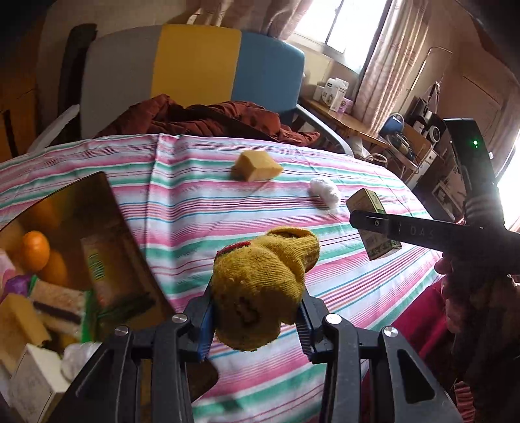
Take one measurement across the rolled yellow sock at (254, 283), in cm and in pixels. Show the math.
Physical size: about 4.6 cm
Opposite edges: (213, 267), (301, 301)
Apparent size = sqrt((301 - 213)^2 + (301 - 267)^2) = 94 px
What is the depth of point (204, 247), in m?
0.235
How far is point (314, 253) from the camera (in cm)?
11.0
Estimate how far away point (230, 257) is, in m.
0.098
